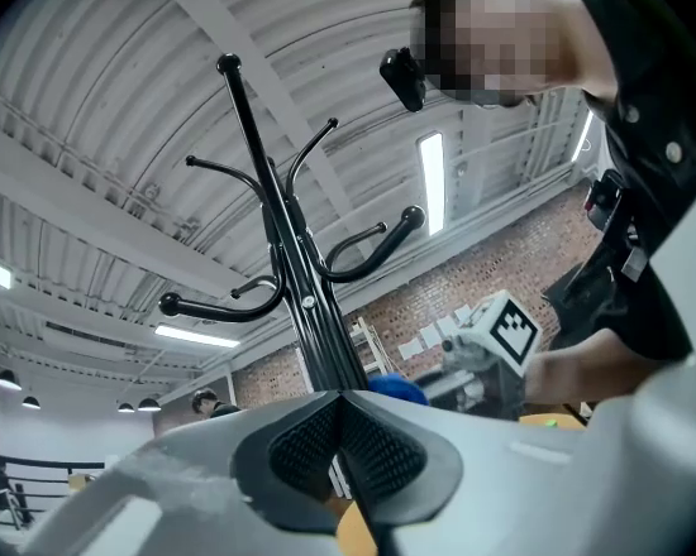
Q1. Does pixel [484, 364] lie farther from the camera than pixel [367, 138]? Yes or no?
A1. no

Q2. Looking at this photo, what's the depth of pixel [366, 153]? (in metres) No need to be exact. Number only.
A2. 1.7

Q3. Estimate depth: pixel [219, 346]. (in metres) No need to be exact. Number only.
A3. 3.1

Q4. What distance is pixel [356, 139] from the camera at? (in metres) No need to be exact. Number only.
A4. 1.5

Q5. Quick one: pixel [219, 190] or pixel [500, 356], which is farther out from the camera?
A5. pixel [219, 190]

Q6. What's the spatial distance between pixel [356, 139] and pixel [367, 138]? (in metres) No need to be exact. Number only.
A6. 0.1

